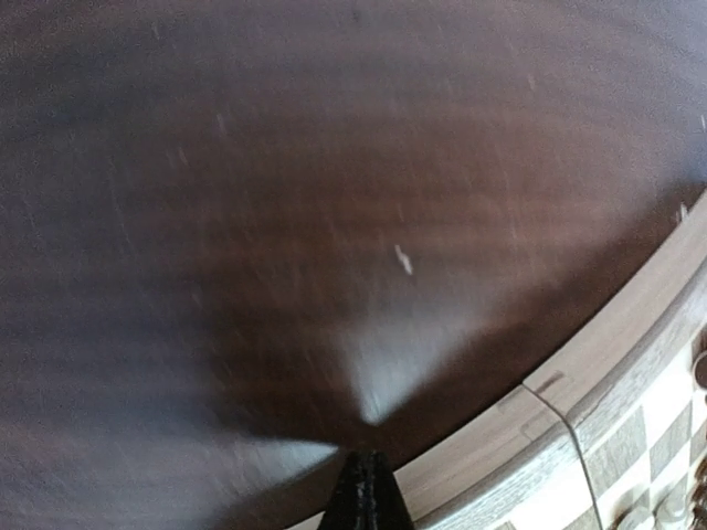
Q: What's the distance from my viewpoint to point (322, 151)? Roughly is fine. Spell it out.
A: eighty-three millimetres
Q: Which one is more distant from the lens: point (507, 395) or point (70, 290)?
A: point (507, 395)
Q: Please report the distance between the lens and point (442, 77). Roughly is fine. Spell it out.
A: eighty-five millimetres
Q: Which of these is closer to the viewer: point (88, 207) or point (599, 513)?
A: point (88, 207)
Q: Could you estimate how far point (580, 363) is from the camera? Roughly is fine. Spell it out.
A: one hundred millimetres
Q: dist point (442, 77) to point (88, 207)? Roughly is fine. Spell it out.
A: ninety-five millimetres
